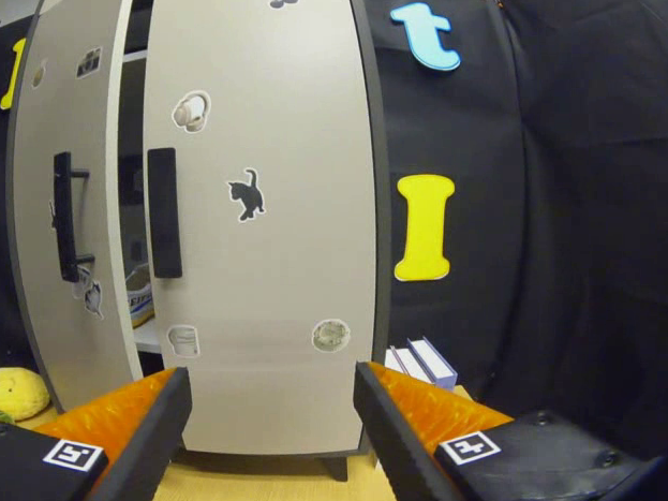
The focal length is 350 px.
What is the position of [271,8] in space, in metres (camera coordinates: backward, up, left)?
(-0.307, 0.327, 0.058)

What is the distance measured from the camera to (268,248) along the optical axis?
353 millimetres

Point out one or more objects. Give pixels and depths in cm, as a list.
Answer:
- yellow plush toy (14, 393): 43.0 cm
- shoe cabinet (263, 401): 39.4 cm

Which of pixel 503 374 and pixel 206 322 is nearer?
pixel 206 322

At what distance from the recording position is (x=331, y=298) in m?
0.381

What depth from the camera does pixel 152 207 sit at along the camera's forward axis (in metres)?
0.296

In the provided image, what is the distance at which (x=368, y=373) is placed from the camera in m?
0.138

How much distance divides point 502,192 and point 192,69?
2.951 ft

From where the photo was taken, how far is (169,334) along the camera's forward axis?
0.351 meters

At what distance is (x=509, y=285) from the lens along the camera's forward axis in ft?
3.206

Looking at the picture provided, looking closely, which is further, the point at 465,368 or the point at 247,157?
the point at 465,368

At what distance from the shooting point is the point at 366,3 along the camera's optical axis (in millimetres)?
779

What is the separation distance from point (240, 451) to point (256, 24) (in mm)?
648

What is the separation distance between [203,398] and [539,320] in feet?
2.990

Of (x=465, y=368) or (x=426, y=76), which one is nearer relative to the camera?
(x=426, y=76)

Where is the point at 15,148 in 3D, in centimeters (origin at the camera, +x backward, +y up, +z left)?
(-30.7, 15.7, 44.8)

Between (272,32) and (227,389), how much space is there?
49.1 centimetres

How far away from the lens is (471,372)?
3.326 feet
